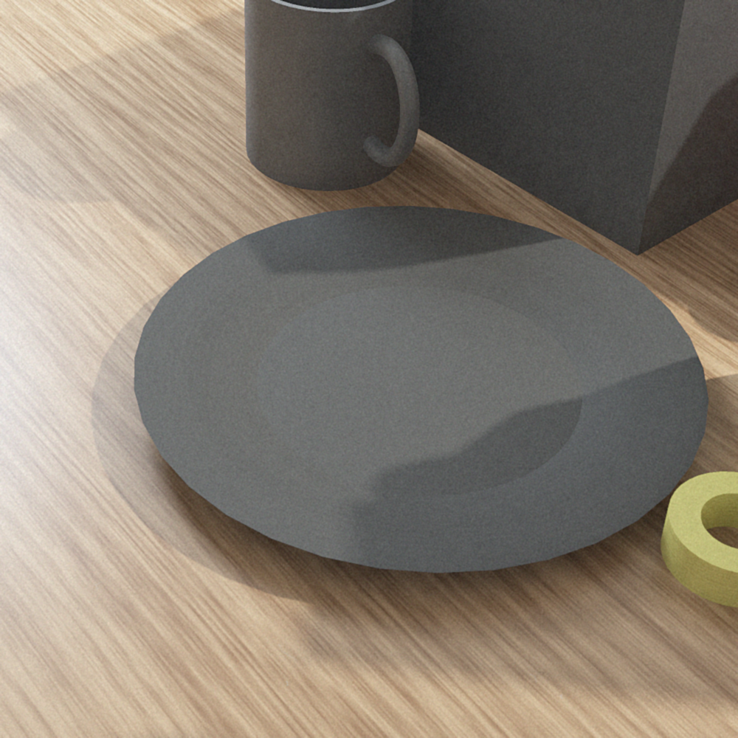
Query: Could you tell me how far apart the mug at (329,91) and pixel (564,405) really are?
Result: 214 millimetres
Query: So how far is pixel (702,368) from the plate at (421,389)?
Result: 127 millimetres
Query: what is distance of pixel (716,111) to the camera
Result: 762 millimetres
